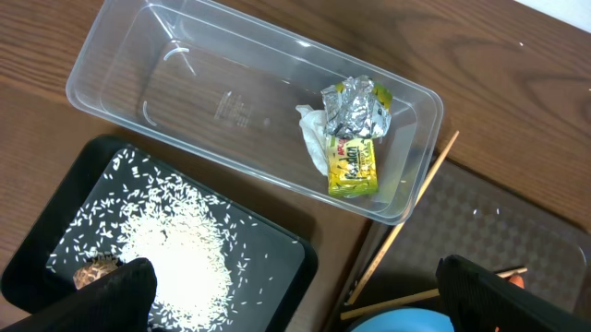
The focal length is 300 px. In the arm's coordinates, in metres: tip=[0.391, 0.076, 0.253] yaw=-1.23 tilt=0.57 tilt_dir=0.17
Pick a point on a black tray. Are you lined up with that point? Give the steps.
Black tray: at (33, 286)
Spot straight below the gripper: (272, 219)
Error right in the image ≈ -0.249 m
Error up in the image ≈ -0.071 m
Image right, in the arm's axes = (cos(yaw), sin(yaw)) = (cos(-1.23), sin(-1.23)) = (0.334, -0.942)
Image up, in the arm's axes = (-sin(yaw), cos(yaw)) = (0.942, 0.334)
Move = error right × image right + error up × image up = -0.249 × (0.334, -0.942) + (-0.071) × (0.942, 0.334) = (-0.150, 0.211) m
Target = tip + move = (0.391, 0.076) + (-0.150, 0.211) = (0.241, 0.287) m
Length of the move = √((-0.150)² + 0.211²) = 0.259 m
Lined up (within 0.02 m)? 0.259 ≥ 0.02, so no
